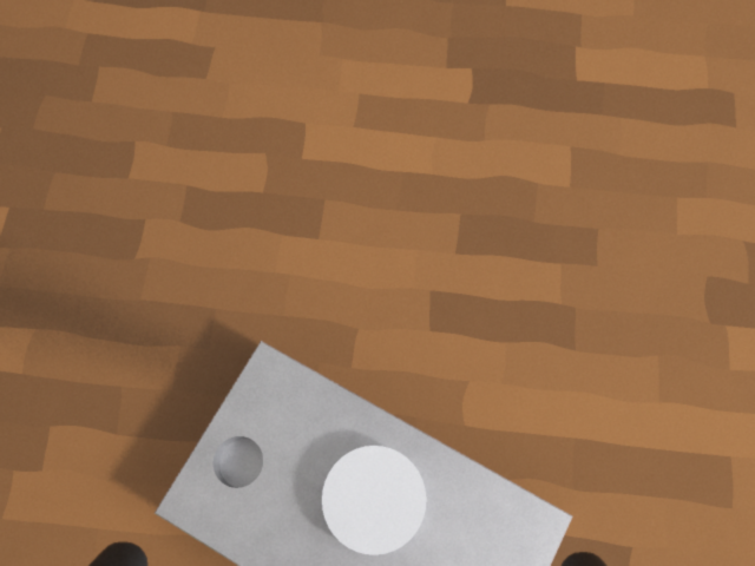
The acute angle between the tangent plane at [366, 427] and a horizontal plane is 0 degrees.
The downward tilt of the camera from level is 73 degrees.
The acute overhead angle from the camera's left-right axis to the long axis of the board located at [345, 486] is 29 degrees.
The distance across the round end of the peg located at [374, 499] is 3.4 cm.
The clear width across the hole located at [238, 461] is 1.7 cm.
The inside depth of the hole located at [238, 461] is 1.0 cm.
